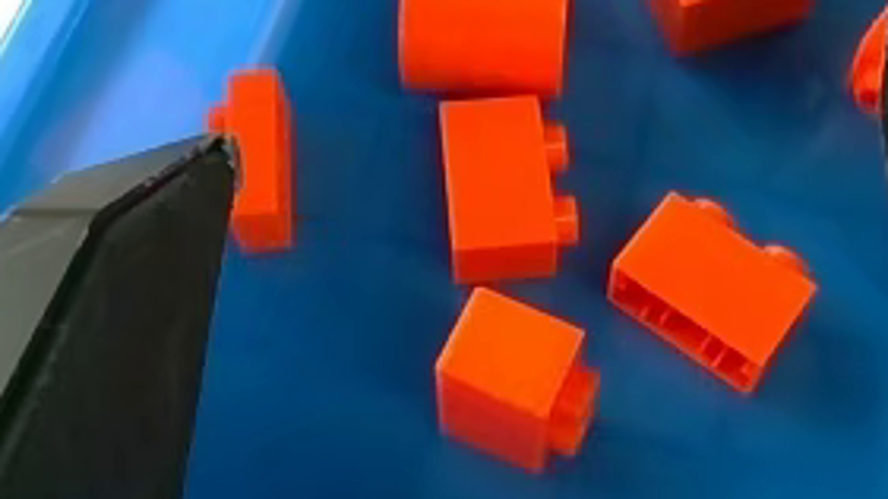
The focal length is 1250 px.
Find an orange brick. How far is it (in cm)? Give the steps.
Position in the image: (722, 295)
Endpoints: (637, 237), (784, 335)
Apparent span = sqrt((784 - 637)^2 + (335 - 237)^2) = 177 px
Real span ≈ 2.7 cm
Distance from the camera = focal length * real span / apparent span = 1250 * 2.7 / 177 = 19.1 cm
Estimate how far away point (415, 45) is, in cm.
21.0
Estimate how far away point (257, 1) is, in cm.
22.9
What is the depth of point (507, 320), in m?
0.17
